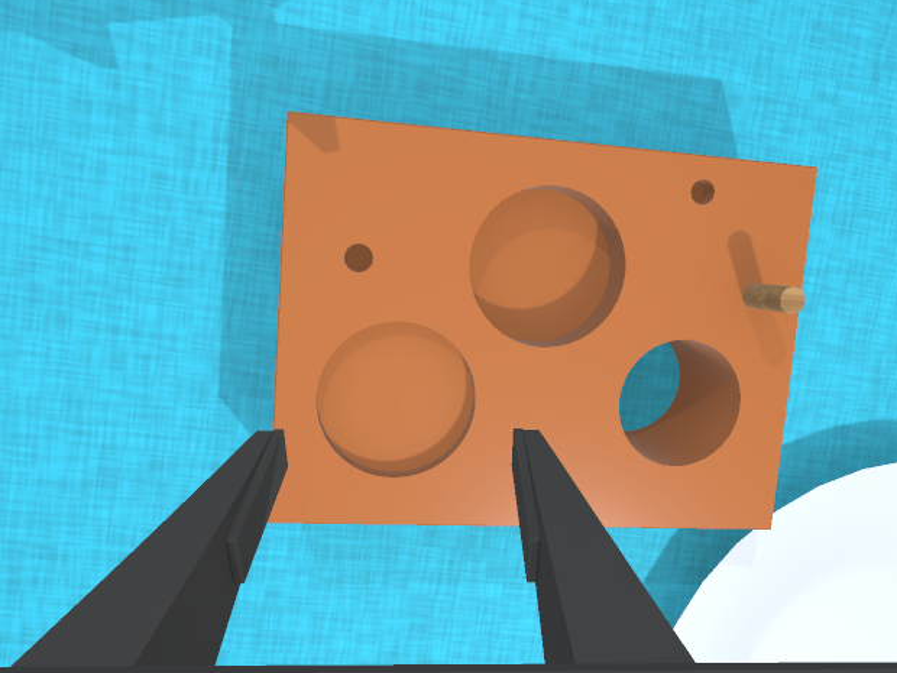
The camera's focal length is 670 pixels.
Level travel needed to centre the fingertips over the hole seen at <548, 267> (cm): 5.7 cm
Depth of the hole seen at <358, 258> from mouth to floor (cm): 0.9 cm
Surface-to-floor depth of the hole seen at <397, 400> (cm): 0.5 cm
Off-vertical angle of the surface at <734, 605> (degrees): 76 degrees
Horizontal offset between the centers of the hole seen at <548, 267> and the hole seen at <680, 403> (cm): 6.1 cm
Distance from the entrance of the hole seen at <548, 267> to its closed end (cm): 1.3 cm
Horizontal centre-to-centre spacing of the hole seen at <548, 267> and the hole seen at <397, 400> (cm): 6.0 cm
